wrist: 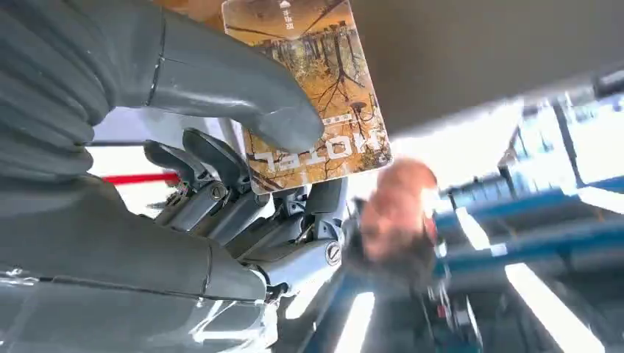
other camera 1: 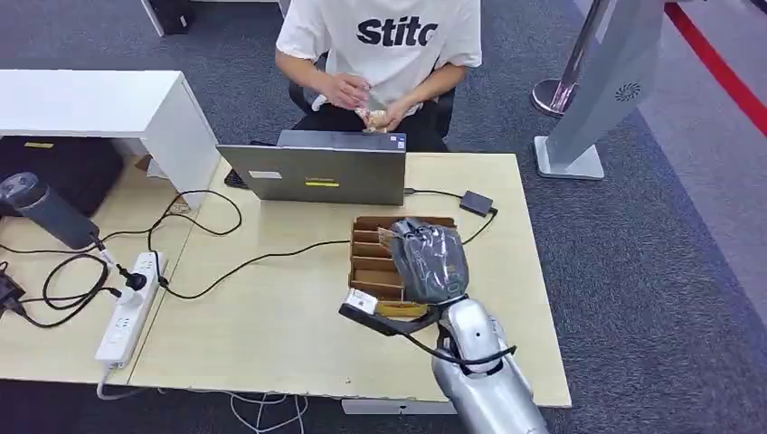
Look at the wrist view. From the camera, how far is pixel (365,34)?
30.1cm or so.

